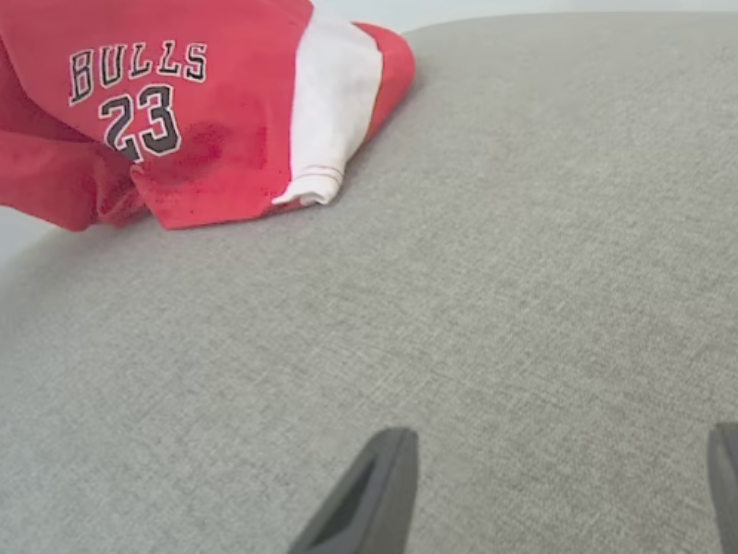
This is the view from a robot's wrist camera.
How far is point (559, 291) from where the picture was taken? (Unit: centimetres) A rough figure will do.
About 20 cm.
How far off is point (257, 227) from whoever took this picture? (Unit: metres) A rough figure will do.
It's roughly 0.33 m from the lens.
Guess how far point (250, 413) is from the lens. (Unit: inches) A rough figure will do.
About 9 in from the camera.
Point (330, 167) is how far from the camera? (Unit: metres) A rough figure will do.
The camera is 0.32 m from point (330, 167).
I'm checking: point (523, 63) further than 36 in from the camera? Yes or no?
no
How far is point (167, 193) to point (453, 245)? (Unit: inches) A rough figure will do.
Somewhere around 7 in.
